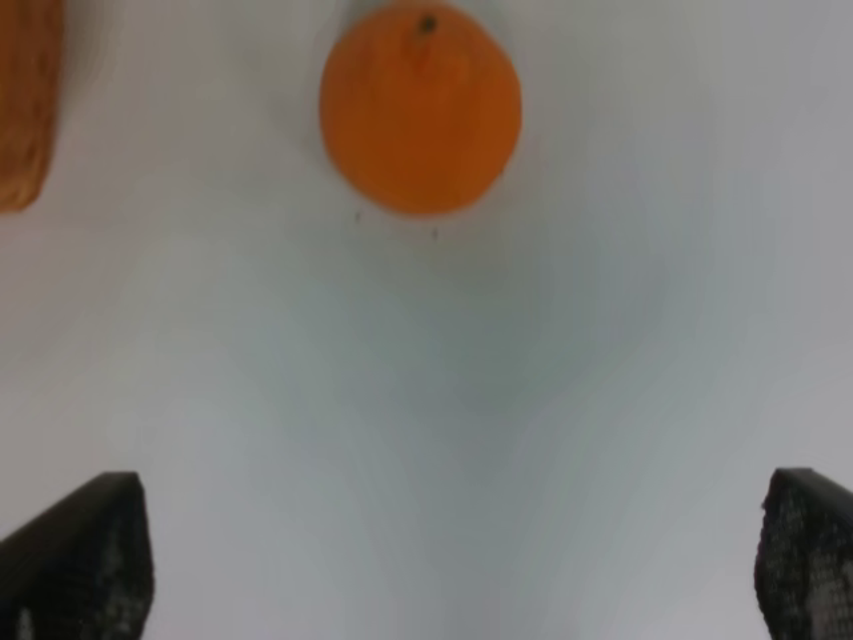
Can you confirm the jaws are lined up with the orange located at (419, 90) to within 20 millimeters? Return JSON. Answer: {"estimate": false}
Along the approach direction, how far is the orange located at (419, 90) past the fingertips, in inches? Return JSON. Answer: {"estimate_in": 8.4}
